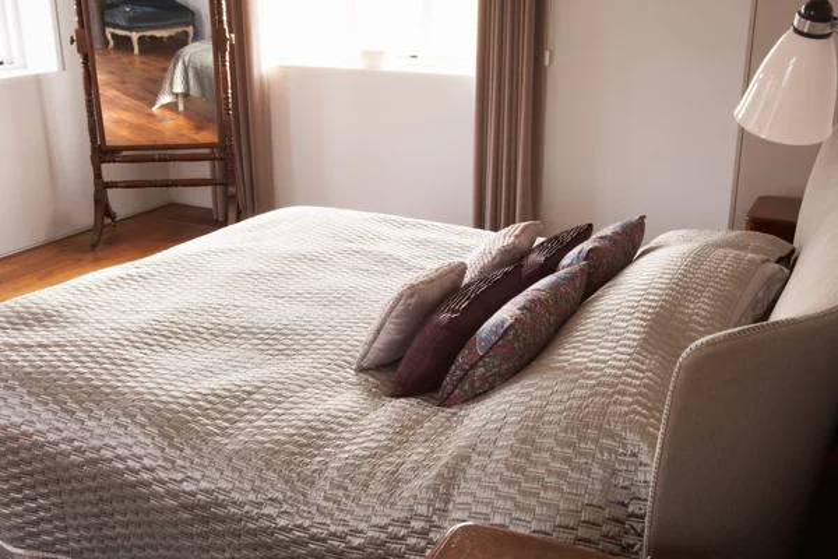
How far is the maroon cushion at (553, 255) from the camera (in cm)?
197.5
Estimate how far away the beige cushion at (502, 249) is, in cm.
205.1
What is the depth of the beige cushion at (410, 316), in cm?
182.7
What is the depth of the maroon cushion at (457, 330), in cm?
174.0
